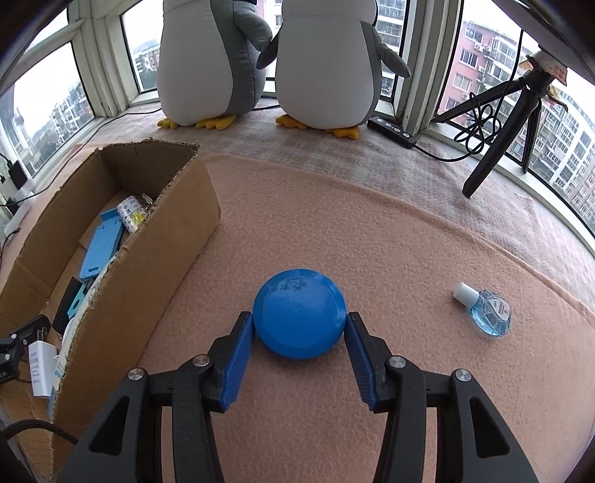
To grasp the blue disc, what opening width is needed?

49 millimeters

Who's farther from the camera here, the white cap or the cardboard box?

The white cap

